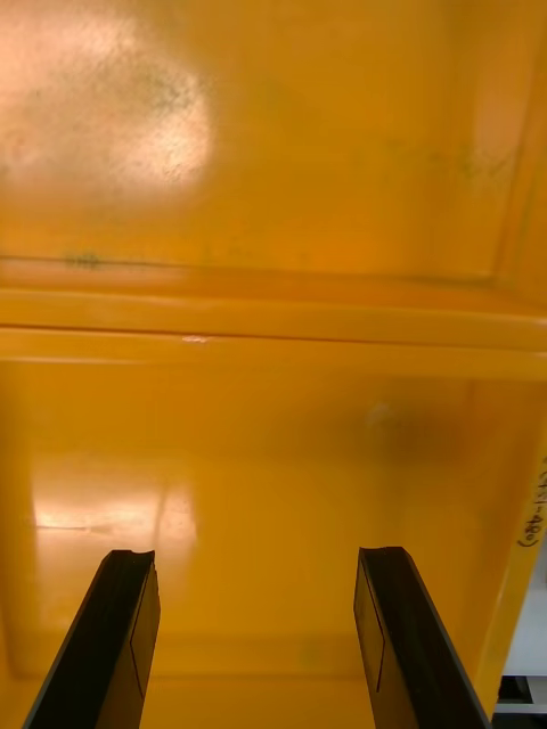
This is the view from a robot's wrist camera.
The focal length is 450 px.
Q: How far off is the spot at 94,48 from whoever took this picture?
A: 0.209 metres
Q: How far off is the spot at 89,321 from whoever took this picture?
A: 0.185 metres
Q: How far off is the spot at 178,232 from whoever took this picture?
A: 0.237 metres
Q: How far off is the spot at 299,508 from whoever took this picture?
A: 0.292 metres
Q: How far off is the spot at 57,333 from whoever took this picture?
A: 0.186 metres
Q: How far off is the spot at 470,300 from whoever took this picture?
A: 0.214 metres
